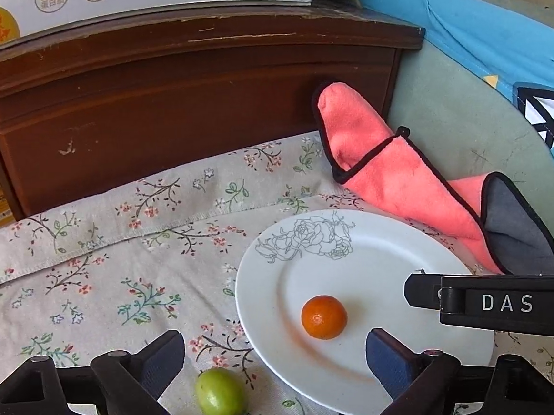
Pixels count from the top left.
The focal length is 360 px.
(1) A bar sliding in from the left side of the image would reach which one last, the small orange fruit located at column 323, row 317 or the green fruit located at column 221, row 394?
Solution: the small orange fruit
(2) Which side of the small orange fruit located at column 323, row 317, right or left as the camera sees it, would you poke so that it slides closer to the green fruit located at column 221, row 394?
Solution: right
